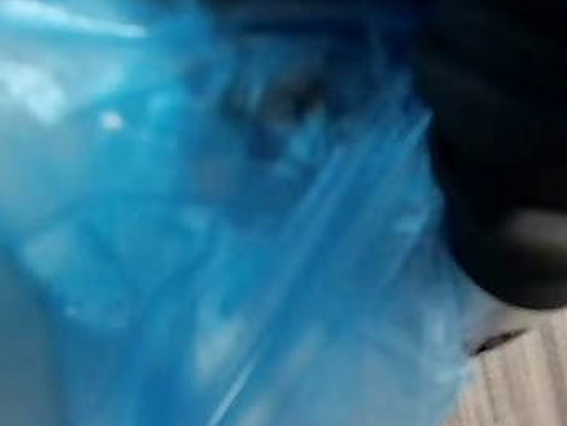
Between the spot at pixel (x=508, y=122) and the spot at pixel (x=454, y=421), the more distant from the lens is the spot at pixel (x=454, y=421).
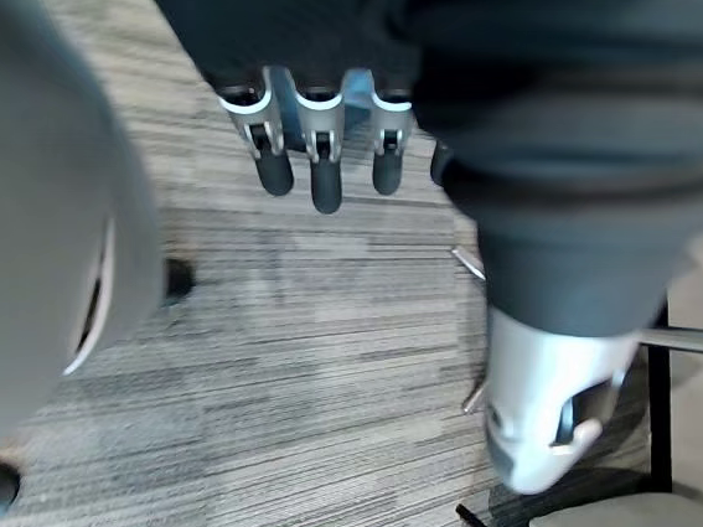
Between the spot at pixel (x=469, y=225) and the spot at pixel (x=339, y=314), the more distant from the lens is the spot at pixel (x=469, y=225).
